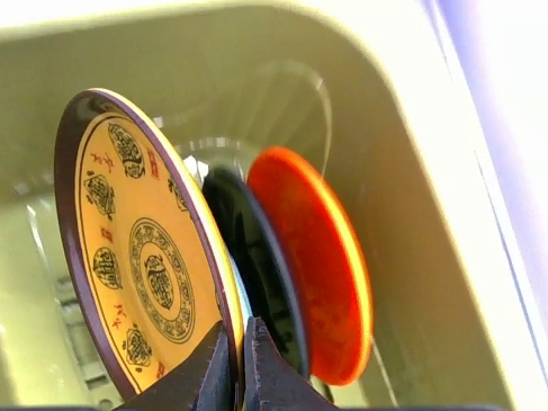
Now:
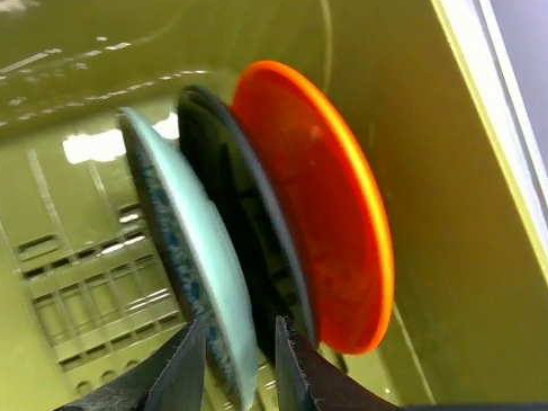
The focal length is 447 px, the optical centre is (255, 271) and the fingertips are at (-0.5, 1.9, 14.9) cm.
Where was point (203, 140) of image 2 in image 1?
[223, 209]
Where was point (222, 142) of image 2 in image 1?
[237, 211]
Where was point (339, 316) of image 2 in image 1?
[328, 354]
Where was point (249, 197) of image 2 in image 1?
[256, 247]
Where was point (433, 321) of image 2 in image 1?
[409, 362]
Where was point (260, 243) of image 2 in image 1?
[263, 287]
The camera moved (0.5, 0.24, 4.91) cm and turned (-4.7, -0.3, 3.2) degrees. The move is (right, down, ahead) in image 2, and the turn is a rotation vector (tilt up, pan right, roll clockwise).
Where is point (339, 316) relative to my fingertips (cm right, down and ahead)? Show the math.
Same point in image 1: (328, 354)
Lens distortion: small
Corrected for the turn = (328, 354) rotated by (4.7, 0.3, -3.2) degrees = (333, 312)
Disparity in x = 333 - 339 = -6 px, too small to triangulate
Estimated depth ≈ 20.5 cm
Right of the camera = (x - centre x) × depth / focal length = (339 - 255) × 20.5 / 447 = 3.9 cm
Down from the camera = (y - centre y) × depth / focal length = (316 - 271) × 20.5 / 447 = 2.1 cm
From the fingertips = (right, down, depth) - fingertips = (3.9, 2.1, 20.5) - (-0.5, 1.9, 14.9) = (4.4, 0.2, 5.6) cm
Would the fingertips close on that exact spot? no
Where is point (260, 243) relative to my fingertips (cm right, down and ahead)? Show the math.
Same point in image 1: (263, 287)
Lens distortion: too large to triangulate
Estimated depth ≈ 17.2 cm
Right of the camera = (x - centre x) × depth / focal length = (260 - 255) × 17.2 / 447 = 0.2 cm
Down from the camera = (y - centre y) × depth / focal length = (243 - 271) × 17.2 / 447 = -1.1 cm
From the fingertips = (right, down, depth) - fingertips = (0.2, -1.1, 17.2) - (-0.5, 1.9, 14.9) = (0.7, -3.0, 2.3) cm
Would the fingertips close on that exact spot? no
